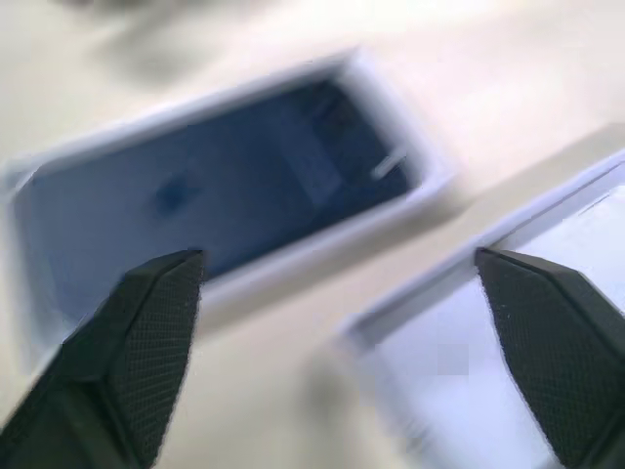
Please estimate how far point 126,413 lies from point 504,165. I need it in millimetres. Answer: In the real scene, point 126,413 and point 504,165 are separated by 174 mm, point to point.
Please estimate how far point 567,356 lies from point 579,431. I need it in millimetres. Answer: In the real scene, point 567,356 and point 579,431 are separated by 12 mm, point to point.
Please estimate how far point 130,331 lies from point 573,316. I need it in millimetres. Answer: In the real scene, point 130,331 and point 573,316 are separated by 75 mm, point to point.
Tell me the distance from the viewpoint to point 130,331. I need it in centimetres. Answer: Relative to the camera, point 130,331 sits at a depth of 6.1 cm.
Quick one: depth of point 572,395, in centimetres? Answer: Point 572,395 sits 6.5 cm from the camera.
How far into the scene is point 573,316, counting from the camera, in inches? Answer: The range from the camera to point 573,316 is 2.6 in.
